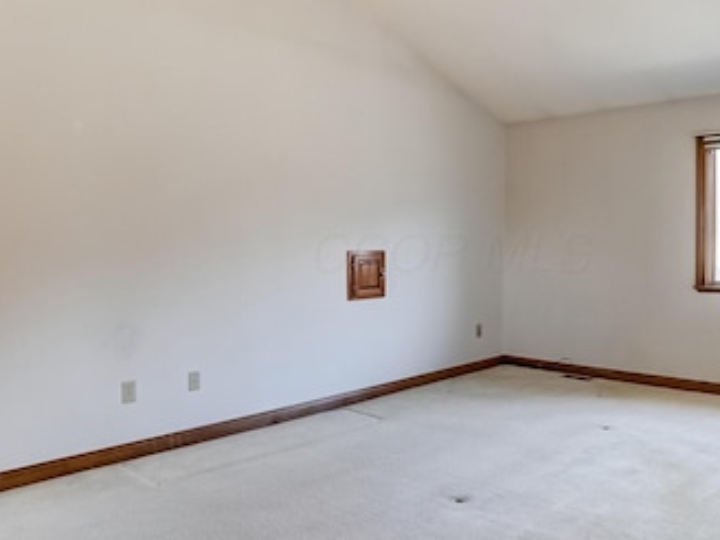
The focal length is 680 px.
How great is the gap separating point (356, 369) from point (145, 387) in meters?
1.63

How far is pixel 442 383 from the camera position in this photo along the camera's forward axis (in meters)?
5.75

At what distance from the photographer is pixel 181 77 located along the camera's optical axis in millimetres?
4207

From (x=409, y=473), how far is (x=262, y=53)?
2.83 meters

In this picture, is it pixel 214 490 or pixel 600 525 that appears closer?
pixel 600 525

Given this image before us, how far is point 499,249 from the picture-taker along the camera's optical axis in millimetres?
6508

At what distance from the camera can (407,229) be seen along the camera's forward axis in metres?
5.58

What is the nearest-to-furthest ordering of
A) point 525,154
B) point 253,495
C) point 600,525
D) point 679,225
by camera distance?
point 600,525
point 253,495
point 679,225
point 525,154

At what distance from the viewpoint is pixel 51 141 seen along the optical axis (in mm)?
3740

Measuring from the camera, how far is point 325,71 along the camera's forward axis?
4.94m

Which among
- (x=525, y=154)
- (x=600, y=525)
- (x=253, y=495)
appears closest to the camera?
(x=600, y=525)

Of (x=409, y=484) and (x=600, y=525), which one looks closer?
(x=600, y=525)

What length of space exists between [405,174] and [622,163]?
1899 millimetres

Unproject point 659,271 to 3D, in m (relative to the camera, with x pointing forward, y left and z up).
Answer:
(5.38, -2.51, -0.01)

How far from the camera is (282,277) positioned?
4.73 metres

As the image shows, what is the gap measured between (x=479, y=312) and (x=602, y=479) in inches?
119

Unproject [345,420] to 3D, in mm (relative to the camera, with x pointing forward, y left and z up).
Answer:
(4708, 73, -1023)

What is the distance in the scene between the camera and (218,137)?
4384 mm

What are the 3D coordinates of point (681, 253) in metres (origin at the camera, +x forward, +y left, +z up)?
(5.24, -2.64, 0.13)

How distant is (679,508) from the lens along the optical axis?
295cm

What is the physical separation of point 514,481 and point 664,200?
10.1 feet

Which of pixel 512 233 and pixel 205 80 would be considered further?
pixel 512 233

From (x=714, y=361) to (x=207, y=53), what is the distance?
4348 mm
